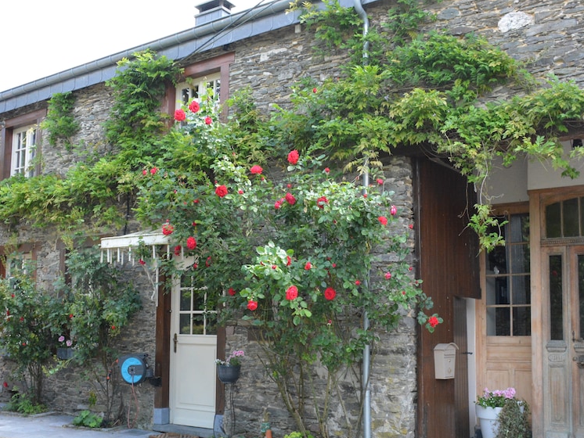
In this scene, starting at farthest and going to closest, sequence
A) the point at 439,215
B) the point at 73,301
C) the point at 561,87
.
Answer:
1. the point at 73,301
2. the point at 439,215
3. the point at 561,87

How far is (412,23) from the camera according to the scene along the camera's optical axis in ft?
23.1

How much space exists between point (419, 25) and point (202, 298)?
397cm

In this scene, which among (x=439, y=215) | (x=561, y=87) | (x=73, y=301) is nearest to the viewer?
(x=561, y=87)

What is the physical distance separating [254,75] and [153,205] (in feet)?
8.05

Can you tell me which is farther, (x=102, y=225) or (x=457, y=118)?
(x=102, y=225)

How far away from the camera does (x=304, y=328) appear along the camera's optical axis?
6.25 m

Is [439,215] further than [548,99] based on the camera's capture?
Yes

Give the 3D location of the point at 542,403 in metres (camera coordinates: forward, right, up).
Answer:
(7.28, 2.85, -2.09)

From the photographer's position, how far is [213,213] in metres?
6.48

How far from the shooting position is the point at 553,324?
7.43 meters

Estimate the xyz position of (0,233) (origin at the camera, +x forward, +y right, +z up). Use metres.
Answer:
(11.66, -5.12, -0.26)

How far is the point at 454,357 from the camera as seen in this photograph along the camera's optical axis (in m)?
7.00

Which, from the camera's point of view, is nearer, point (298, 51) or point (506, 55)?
point (506, 55)

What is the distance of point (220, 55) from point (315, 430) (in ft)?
16.5

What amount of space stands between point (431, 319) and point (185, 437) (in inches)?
149

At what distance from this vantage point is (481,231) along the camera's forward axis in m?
6.15

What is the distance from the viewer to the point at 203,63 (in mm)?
9167

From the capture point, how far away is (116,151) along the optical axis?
10.00 meters

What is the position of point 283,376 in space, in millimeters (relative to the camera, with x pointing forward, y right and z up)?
(6750, -85, -1639)

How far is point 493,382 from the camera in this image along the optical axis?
7942 millimetres

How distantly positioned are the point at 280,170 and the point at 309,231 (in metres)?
1.85

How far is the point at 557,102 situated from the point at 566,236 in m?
2.23
